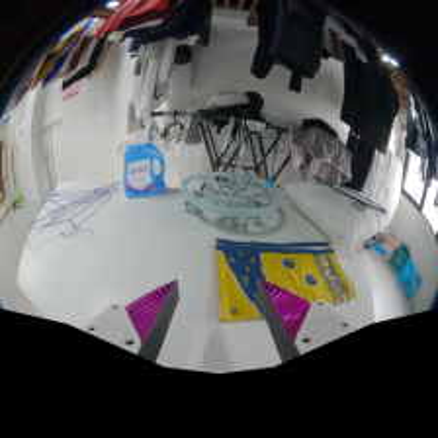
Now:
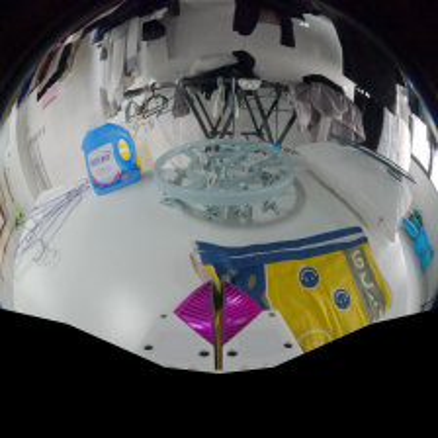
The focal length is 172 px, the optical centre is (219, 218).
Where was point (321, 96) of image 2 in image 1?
[315, 141]
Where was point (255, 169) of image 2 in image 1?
[251, 197]
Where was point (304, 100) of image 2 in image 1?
[299, 144]
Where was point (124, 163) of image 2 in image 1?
[155, 177]
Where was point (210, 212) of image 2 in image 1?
[219, 221]
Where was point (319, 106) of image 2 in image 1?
[312, 150]
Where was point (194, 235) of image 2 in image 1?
[210, 234]
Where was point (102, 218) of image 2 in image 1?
[135, 214]
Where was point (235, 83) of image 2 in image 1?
[244, 123]
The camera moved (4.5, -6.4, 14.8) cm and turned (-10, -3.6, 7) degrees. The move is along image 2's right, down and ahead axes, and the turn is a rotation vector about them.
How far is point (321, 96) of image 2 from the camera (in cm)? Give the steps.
Same point in image 1: (315, 141)
Lens distortion: too large to triangulate
Depth: about 63.7 cm
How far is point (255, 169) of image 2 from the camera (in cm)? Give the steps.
Same point in image 1: (251, 197)
Lens distortion: small
With the camera's turn undone = (251, 197) rotated by (10, 3.6, -7) degrees = (259, 160)
Shift in y = 160 - 169 = -9 px, too small to triangulate
Depth: about 37.5 cm
